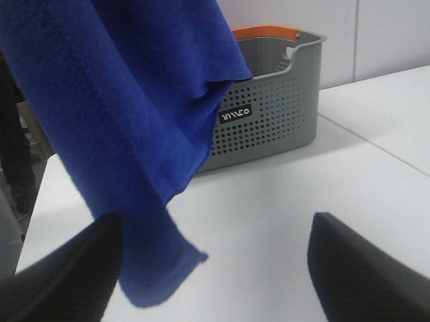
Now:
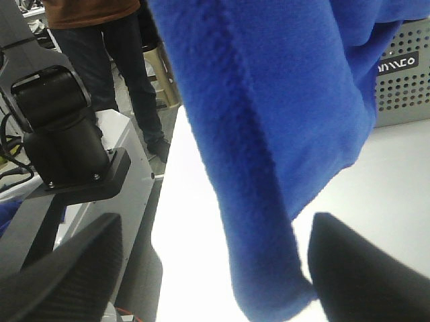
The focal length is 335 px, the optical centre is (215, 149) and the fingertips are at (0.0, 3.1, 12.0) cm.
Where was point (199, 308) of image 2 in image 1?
out of view
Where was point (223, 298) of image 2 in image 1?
out of view
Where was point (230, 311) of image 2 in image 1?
out of view
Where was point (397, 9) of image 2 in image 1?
[219, 72]
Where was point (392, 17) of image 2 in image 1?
[219, 78]
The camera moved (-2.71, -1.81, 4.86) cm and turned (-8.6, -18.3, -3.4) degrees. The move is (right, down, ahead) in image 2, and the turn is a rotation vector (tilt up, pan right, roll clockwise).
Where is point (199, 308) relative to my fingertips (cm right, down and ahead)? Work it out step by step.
In image 1: out of view, so can't triangulate
Depth by eye ≈ 32.4 cm
Right of the camera ≈ -1.5 cm
Down from the camera ≈ 15.2 cm
Offset = (right, down, depth) − fingertips = (-1.5, 15.2, 32.4) − (0.0, 3.1, 12.0) = (-1.5, 12.1, 20.4) cm
Between the fingers? no
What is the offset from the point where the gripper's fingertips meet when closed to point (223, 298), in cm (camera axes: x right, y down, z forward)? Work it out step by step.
In image 1: out of view, so can't triangulate
Depth by eye ≈ 32.7 cm
Right of the camera = (x − centre x) × depth / focal length = (223 − 215) × 32.7 / 335 = 0.8 cm
Down from the camera = (y − centre y) × depth / focal length = (298 − 149) × 32.7 / 335 = 14.5 cm
Offset = (right, down, depth) − fingertips = (0.8, 14.5, 32.7) − (0.0, 3.1, 12.0) = (0.8, 11.4, 20.7) cm
Between the fingers? no
